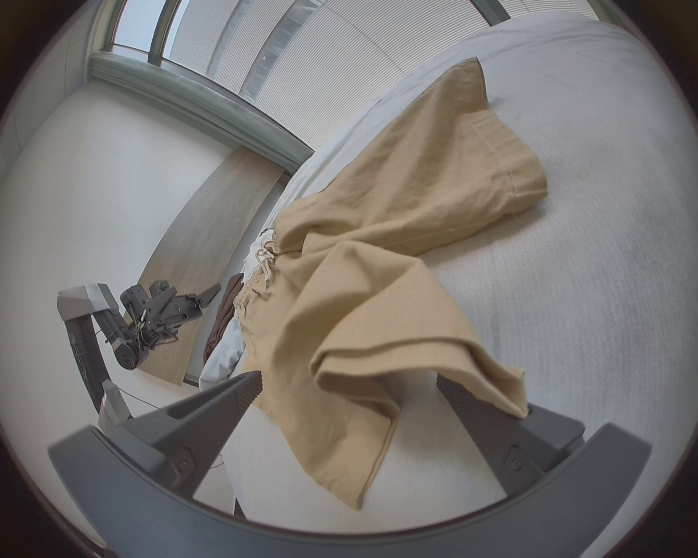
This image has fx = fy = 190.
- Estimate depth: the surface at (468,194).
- 91 millimetres
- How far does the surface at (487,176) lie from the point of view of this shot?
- 84 millimetres
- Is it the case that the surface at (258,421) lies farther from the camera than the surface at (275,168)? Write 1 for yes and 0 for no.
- 0
